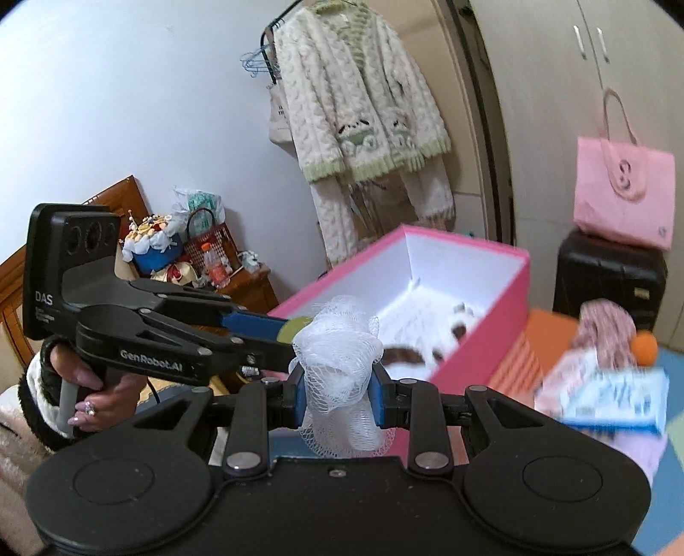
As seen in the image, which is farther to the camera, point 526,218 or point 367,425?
point 526,218

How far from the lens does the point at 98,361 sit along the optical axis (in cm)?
12.8

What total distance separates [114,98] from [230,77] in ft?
1.817

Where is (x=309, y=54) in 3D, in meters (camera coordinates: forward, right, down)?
(0.750, -0.082, -0.723)

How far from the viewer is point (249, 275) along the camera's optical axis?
116.6cm

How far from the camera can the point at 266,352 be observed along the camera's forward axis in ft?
0.572

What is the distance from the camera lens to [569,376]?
0.252 meters

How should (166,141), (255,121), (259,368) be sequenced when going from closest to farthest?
(259,368) < (166,141) < (255,121)

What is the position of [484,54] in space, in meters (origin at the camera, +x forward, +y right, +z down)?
(0.890, 0.588, -0.967)

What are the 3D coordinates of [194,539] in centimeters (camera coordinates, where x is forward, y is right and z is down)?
(3.5, -2.2, 3.7)

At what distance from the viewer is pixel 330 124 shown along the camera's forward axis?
33.65 inches

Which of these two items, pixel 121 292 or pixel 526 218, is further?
pixel 526 218

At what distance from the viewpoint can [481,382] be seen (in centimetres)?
31.5

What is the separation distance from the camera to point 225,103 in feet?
3.965

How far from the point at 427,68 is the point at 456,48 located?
146mm

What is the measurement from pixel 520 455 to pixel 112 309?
0.206 metres

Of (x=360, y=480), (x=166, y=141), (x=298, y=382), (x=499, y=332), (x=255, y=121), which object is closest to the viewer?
(x=360, y=480)

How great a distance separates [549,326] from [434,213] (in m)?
0.959

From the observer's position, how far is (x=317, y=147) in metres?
0.861

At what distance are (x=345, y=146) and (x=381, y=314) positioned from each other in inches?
25.67

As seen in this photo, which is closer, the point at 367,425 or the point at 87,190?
the point at 367,425

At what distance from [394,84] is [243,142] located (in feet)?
2.504

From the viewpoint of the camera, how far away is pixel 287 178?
1511 millimetres
